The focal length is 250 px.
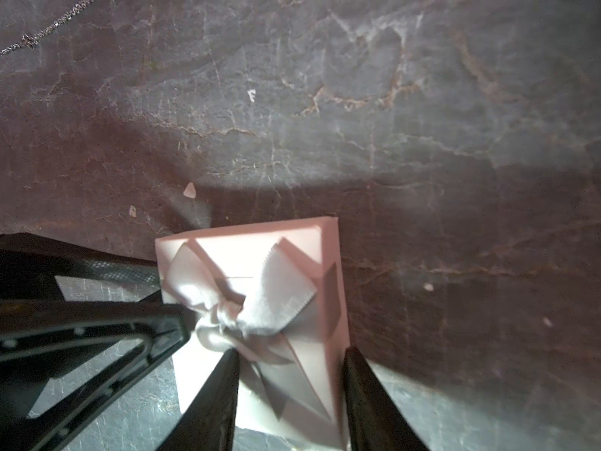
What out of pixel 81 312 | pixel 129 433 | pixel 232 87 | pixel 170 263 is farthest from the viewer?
pixel 129 433

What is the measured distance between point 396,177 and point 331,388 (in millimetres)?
77

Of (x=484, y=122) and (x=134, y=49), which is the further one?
(x=134, y=49)

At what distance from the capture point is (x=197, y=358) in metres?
0.101

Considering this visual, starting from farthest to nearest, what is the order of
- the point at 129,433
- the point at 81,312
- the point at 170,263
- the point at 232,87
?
the point at 129,433 → the point at 232,87 → the point at 170,263 → the point at 81,312

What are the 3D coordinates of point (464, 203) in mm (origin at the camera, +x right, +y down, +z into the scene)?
(62, -8, 99)

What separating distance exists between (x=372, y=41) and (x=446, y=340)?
0.384ft

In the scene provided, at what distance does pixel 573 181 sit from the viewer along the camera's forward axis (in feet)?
0.292

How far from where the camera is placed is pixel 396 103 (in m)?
0.103

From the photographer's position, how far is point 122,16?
14.3 centimetres

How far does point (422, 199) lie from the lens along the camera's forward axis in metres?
0.104

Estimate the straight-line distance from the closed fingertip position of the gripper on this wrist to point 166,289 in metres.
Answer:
0.058

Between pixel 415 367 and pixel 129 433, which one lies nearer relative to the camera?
pixel 415 367

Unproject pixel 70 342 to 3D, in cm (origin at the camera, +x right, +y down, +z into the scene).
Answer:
(-7.5, 3.6, 7.9)

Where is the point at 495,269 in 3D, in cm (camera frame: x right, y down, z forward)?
(7.2, 1.5, 9.9)

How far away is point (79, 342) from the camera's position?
80 millimetres

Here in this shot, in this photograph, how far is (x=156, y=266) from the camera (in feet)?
0.386

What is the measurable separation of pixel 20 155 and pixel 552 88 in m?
0.324

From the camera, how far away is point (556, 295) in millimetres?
94

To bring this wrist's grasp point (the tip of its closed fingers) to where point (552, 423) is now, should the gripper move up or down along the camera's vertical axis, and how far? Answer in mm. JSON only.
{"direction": "down", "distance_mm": 19}

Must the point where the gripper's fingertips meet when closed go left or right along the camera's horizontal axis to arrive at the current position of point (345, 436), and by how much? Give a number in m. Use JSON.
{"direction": "right", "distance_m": 0.019}

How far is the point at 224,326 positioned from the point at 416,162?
94 mm

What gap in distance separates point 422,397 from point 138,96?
20.7 centimetres

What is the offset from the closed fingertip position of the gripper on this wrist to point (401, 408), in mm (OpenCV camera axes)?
(49, 26, 20)

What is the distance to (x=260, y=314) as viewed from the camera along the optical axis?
85 millimetres

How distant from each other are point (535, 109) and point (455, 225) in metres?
0.044
